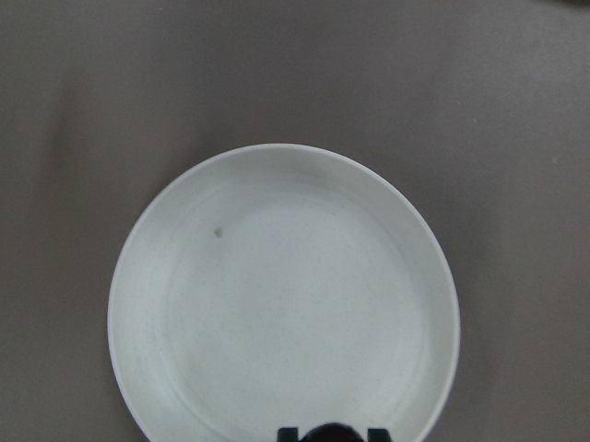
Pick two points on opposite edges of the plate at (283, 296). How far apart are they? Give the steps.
Physical span ≈ 18.8 cm
Edges: (110, 292), (454, 292)
Span in pixels = 454 - 110 = 344 px
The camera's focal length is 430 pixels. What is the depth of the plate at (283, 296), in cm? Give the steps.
Depth = focal length * physical span / span in pixels = 430 * 18.8 / 344 = 23.5 cm
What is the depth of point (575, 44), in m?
0.242
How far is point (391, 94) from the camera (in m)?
0.247
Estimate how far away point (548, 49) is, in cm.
24.3
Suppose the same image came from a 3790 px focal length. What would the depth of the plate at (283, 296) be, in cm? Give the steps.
Depth = focal length * physical span / span in pixels = 3790 * 18.8 / 344 = 207.1 cm
